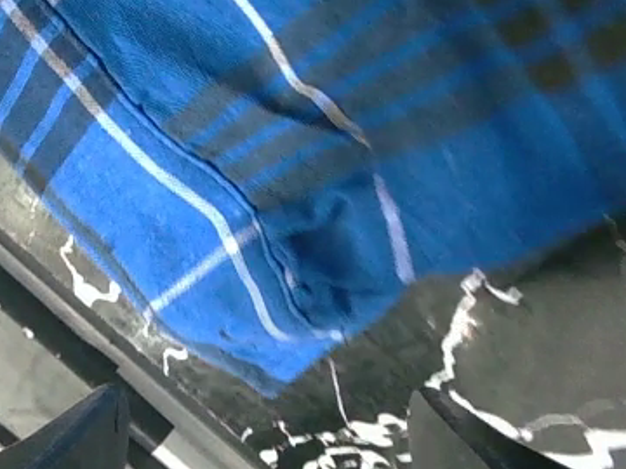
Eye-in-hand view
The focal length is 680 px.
Relative to the camera, point 452,431 sits at a depth of 4.4 in.
Measured from the camera, point 244,356 is 7.5 in away.
Point 68,165 appears at a camera distance of 6.9 in.
Seen from the camera, point 520,115 lies at a depth of 4.7 in.
Relative to the camera, point 412,181 sits at a depth of 5.3 in.
The distance between the lens and point 553,310 is 5.8 in.
From the lens, point 425,447 is about 5.2 in away.
